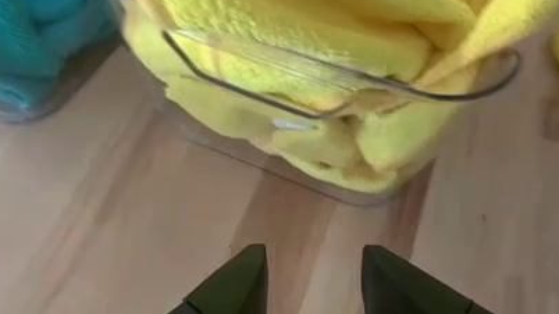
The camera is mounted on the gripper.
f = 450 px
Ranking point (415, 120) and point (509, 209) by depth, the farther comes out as point (509, 209).
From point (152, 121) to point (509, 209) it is 19.9 centimetres.
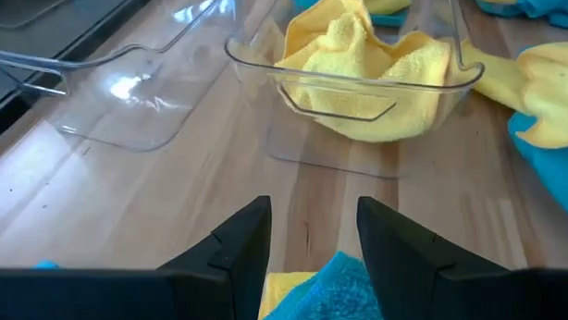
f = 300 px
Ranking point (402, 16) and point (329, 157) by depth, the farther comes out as point (402, 16).
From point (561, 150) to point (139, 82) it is 40.9 centimetres.
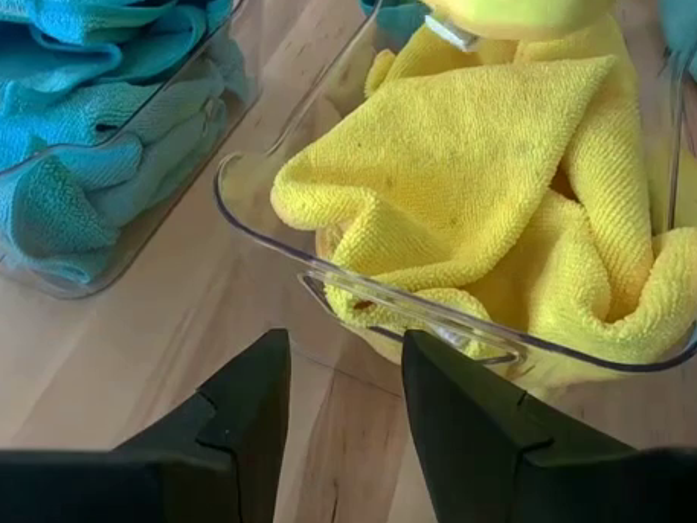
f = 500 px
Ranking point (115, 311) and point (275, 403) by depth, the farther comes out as point (115, 311).
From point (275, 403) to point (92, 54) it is 23.9 centimetres.
